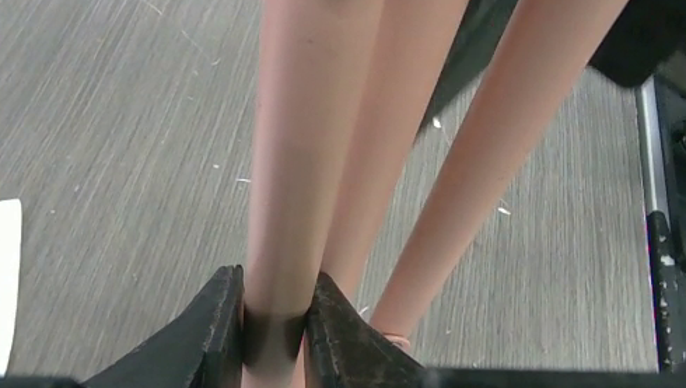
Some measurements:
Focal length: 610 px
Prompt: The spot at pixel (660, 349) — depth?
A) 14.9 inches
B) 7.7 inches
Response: A)

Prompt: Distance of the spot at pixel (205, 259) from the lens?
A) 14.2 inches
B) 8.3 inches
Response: A)

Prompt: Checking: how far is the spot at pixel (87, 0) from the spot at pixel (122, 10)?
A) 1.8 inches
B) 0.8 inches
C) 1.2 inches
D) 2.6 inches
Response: C)

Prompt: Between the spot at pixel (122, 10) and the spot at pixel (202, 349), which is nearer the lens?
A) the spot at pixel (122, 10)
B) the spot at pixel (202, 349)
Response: B)

